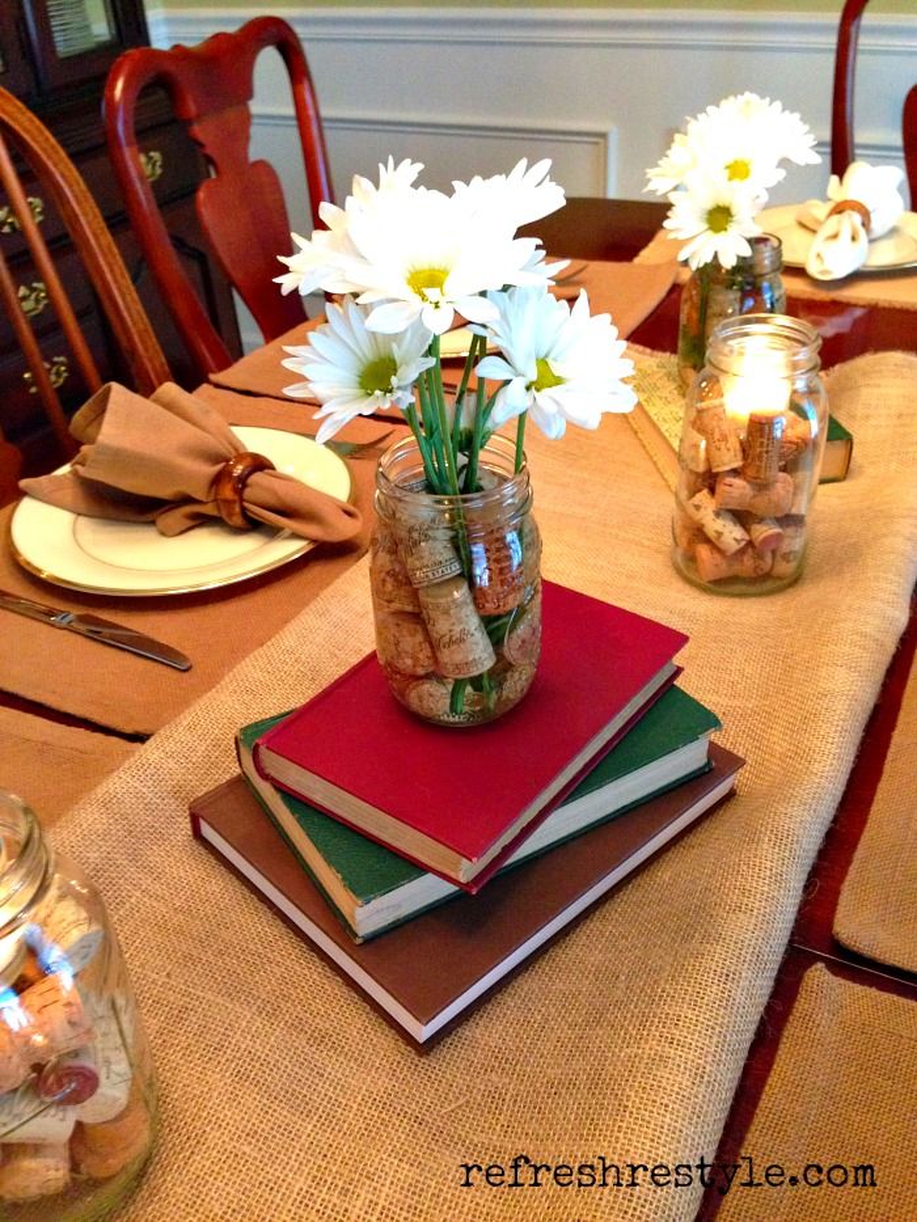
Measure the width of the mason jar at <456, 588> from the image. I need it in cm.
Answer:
7.7
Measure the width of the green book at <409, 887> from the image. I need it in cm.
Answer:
12.6
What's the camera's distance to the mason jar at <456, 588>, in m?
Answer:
0.754
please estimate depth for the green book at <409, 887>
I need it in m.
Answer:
0.749
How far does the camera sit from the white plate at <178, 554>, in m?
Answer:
1.057
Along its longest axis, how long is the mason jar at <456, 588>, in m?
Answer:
0.134
